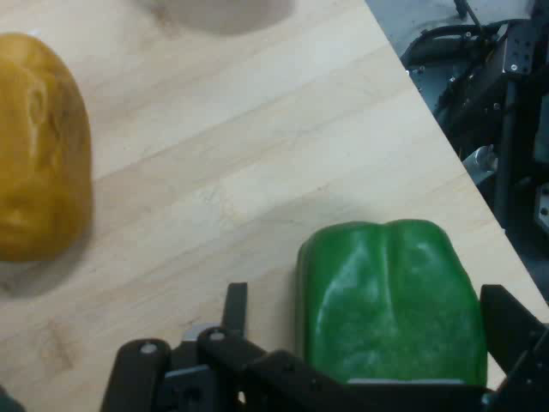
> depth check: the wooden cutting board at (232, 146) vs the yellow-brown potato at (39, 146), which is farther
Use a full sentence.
For the wooden cutting board at (232, 146) versus the yellow-brown potato at (39, 146), the deeper object is the wooden cutting board.
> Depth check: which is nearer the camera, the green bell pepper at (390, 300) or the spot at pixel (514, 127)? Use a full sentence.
When the green bell pepper at (390, 300) and the spot at pixel (514, 127) are compared by distance to the camera, the closer is the green bell pepper at (390, 300).
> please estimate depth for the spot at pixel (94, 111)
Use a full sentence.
Along the camera's viewing axis, the spot at pixel (94, 111) is 24.5 cm out.
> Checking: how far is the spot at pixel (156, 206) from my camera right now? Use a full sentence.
The spot at pixel (156, 206) sits 23.7 cm from the camera.
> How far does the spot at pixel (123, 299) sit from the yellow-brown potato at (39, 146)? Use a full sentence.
The yellow-brown potato at (39, 146) and the spot at pixel (123, 299) sit about 7.4 cm from each other.
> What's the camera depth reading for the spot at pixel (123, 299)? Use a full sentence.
Judging by eye, the spot at pixel (123, 299) is 22.8 cm from the camera.
